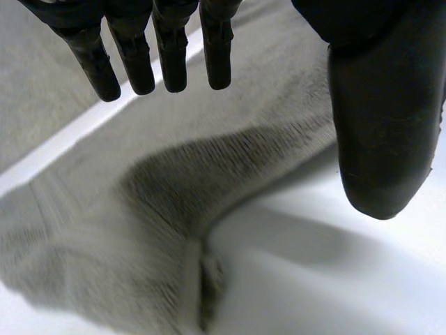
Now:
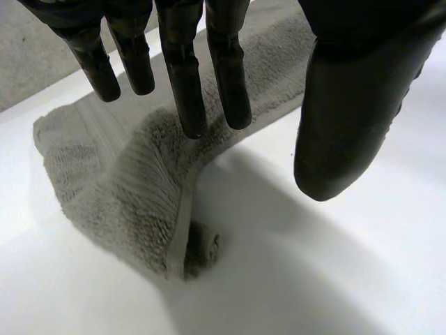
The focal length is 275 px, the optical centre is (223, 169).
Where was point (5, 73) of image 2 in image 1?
out of view
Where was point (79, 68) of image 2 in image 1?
[34, 149]
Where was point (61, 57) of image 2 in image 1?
[11, 141]
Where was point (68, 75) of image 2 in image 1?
[22, 158]
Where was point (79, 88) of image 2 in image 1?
[37, 171]
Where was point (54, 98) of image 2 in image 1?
[8, 188]
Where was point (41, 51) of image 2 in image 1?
out of view
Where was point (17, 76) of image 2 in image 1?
out of view
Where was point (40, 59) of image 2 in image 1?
out of view
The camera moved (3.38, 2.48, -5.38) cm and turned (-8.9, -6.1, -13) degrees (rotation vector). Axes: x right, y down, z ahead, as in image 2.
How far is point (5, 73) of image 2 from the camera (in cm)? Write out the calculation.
Match in image 1: out of view, so can't triangulate
Depth by eye: about 58.9 cm
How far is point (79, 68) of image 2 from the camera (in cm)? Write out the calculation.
Match in image 1: (34, 149)
Lens distortion: small
Without the rotation = (34, 149) rotated by (8.9, 6.1, 13) degrees = (82, 70)
Parallax in x = 82 - 79 = 3 px, too small to triangulate
Depth by eye: about 65.8 cm
